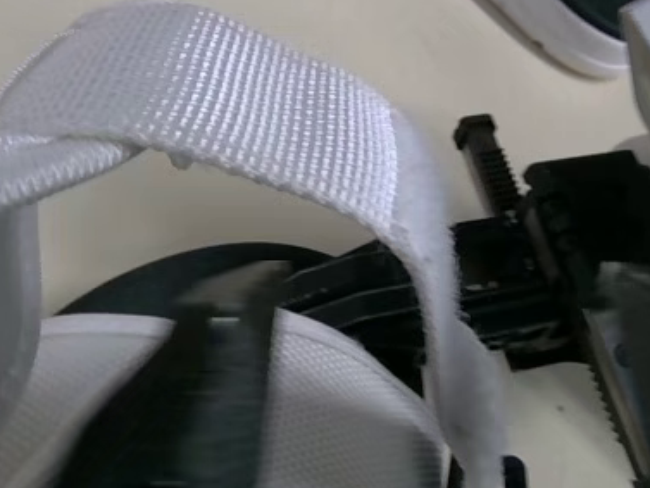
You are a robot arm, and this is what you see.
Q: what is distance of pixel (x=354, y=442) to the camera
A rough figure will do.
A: Looks like 12 cm.
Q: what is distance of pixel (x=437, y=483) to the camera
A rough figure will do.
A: Looks like 13 cm.
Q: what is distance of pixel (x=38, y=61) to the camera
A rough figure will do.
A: Looks like 8 cm.
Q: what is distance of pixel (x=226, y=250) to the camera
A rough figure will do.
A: Looks like 19 cm.
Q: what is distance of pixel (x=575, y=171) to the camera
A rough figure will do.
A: Looks like 17 cm.
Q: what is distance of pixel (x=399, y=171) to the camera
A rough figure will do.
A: Looks like 9 cm.
